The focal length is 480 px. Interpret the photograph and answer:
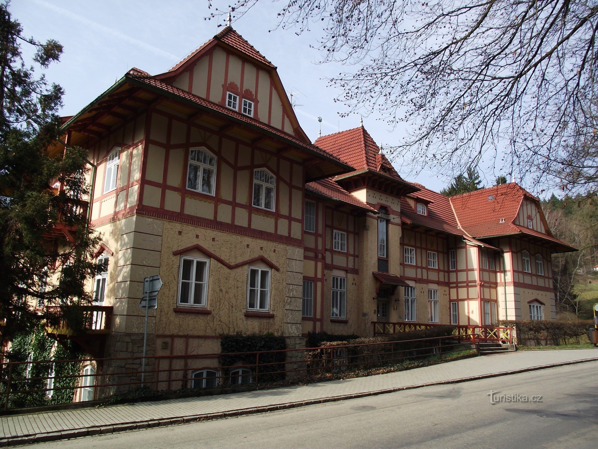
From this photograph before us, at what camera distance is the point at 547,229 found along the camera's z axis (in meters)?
35.7

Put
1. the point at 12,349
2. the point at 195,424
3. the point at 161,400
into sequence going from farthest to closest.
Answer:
the point at 12,349 → the point at 161,400 → the point at 195,424

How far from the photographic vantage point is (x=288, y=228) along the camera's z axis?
18.2 meters

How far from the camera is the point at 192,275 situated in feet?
48.7

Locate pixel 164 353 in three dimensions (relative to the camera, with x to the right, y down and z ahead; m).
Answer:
(-3.86, 3.69, 13.74)

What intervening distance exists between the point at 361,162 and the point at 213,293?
13.0 m

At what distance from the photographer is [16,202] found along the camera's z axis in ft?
39.1

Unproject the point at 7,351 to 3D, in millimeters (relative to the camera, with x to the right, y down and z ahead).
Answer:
(-8954, 3905, 14719)

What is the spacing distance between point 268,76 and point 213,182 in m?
5.28

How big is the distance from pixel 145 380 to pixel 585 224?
109ft

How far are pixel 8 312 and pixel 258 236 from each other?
7.93 m

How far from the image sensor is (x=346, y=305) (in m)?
23.1

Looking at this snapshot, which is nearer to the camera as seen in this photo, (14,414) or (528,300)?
(14,414)

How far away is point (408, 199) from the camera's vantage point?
30516 mm

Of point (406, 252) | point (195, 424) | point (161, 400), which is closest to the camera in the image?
point (195, 424)

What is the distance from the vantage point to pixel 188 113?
15.2m

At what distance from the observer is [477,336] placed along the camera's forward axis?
23.4 m

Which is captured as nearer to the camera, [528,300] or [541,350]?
[541,350]

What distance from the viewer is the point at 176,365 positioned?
13969 mm

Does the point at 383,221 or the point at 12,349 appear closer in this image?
the point at 12,349

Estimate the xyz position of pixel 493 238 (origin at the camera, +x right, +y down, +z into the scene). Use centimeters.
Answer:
(1330, 95, 3272)

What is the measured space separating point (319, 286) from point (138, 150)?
10094 millimetres

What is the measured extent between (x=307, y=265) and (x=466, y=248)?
1576 centimetres
